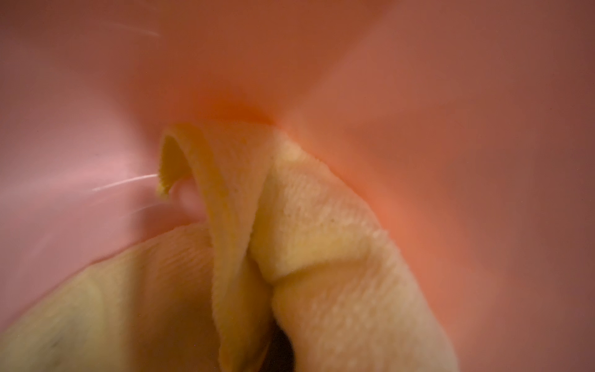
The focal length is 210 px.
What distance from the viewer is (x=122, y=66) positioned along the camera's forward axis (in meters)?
0.090

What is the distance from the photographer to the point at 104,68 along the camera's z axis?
8.6 centimetres

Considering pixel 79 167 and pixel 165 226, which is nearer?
pixel 79 167

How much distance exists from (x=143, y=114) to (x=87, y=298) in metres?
0.081

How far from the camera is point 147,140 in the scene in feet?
0.329

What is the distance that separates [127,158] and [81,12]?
0.053 meters

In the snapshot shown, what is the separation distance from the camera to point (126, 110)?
9.4cm

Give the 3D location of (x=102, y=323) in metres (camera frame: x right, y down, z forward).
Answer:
(-0.086, 0.056, 0.091)

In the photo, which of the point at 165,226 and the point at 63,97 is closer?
the point at 63,97

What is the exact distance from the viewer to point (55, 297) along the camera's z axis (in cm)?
8.8

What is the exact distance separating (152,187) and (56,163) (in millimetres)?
33

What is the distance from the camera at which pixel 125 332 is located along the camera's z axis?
9.1cm

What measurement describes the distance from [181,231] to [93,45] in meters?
0.079

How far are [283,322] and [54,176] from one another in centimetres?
10.1

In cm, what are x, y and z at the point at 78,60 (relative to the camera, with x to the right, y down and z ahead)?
(-8.6, -4.5, 8.1)

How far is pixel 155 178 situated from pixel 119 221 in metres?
0.024

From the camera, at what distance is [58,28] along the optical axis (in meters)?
0.076

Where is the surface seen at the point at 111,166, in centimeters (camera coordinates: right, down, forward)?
(-8.4, -0.8, 9.3)

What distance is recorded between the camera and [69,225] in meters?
0.086

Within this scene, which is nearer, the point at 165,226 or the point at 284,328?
the point at 284,328

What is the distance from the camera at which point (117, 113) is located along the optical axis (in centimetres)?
9.1
